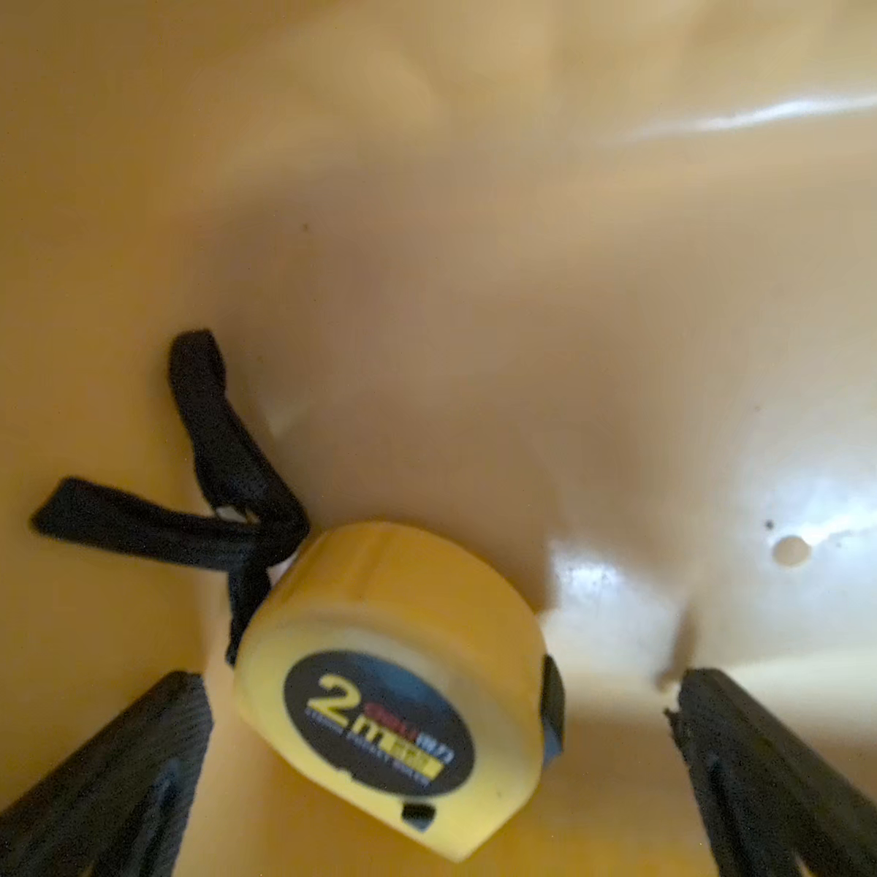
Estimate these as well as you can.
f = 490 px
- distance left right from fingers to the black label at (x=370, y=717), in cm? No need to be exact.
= 1 left
